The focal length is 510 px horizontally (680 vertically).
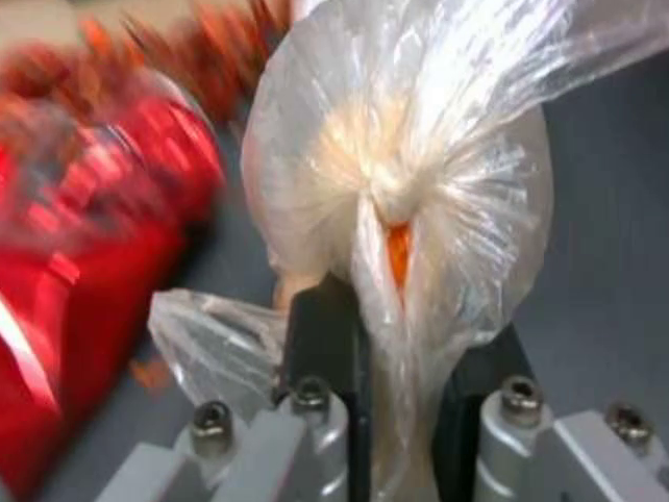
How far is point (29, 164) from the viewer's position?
26.8cm

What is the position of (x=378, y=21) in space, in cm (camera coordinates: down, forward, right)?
(-3.8, 11.3, 1.0)

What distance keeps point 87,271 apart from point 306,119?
11.0cm

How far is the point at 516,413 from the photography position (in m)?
0.091

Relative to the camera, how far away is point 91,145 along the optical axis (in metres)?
0.220

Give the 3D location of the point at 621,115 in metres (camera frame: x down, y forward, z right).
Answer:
(-0.053, 0.260, 0.150)

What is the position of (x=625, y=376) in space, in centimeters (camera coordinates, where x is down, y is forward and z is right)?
(3.2, 16.7, 9.8)

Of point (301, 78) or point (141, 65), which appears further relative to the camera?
point (141, 65)

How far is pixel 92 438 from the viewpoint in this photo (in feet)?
0.619

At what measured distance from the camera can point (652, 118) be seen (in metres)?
0.255

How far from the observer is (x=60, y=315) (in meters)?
0.174

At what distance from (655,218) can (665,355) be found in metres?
0.060

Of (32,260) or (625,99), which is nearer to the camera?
(32,260)

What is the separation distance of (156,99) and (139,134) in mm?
17

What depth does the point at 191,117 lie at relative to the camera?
23.5 centimetres

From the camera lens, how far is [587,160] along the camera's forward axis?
0.794ft

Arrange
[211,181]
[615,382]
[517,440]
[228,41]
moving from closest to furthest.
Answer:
[517,440]
[615,382]
[211,181]
[228,41]

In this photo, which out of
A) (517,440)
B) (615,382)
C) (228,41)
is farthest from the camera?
(228,41)

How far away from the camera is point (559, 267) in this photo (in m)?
0.202

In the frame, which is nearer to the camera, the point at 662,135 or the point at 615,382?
the point at 615,382

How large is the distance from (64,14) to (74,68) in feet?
0.729

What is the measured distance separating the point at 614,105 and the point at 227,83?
218mm
